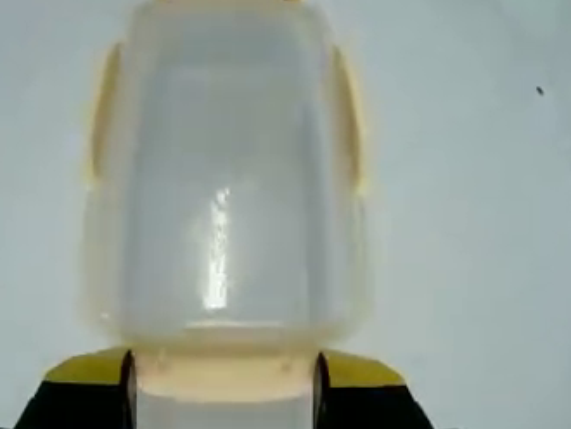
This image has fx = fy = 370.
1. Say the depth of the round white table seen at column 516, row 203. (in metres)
The round white table seen at column 516, row 203 sits about 0.248 metres away.
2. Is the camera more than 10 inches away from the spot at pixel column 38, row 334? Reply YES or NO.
NO
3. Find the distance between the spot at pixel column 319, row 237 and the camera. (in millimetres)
Roughly 207 millimetres.
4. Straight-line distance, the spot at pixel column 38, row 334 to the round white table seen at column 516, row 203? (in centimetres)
~33.7 centimetres
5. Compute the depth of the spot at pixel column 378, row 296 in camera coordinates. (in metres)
The depth is 0.205 metres.
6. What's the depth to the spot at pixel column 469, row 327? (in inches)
Around 8.2 inches.
